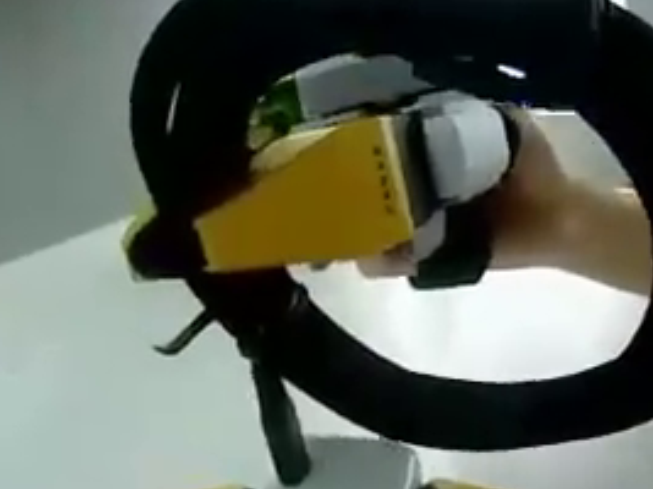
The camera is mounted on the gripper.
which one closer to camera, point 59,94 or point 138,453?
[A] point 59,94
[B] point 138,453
[B] point 138,453
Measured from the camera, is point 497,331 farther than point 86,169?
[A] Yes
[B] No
[B] No
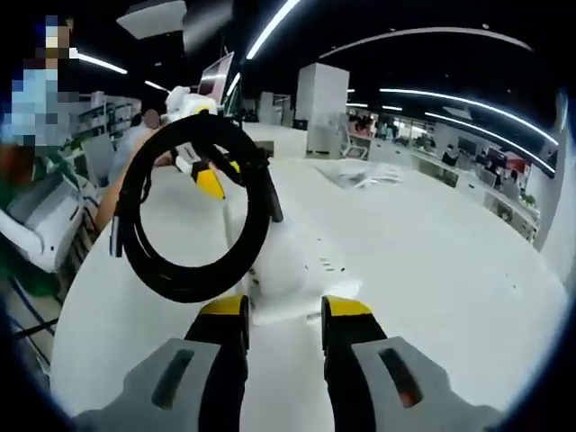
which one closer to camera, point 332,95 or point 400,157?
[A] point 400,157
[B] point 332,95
[A] point 400,157
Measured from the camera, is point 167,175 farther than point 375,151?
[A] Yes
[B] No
[B] No
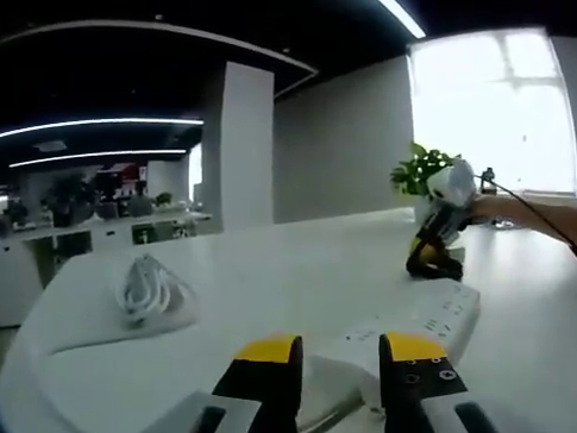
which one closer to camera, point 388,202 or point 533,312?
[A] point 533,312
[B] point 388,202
[A] point 533,312
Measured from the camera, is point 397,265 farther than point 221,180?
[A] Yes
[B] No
[B] No
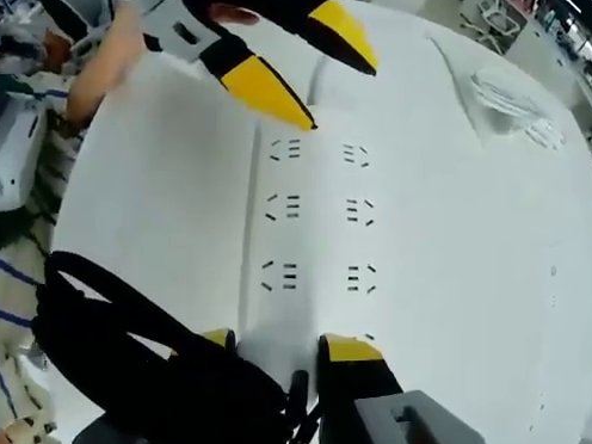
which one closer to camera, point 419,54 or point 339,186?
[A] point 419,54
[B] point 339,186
[B] point 339,186
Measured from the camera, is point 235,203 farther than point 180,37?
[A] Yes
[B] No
[A] Yes
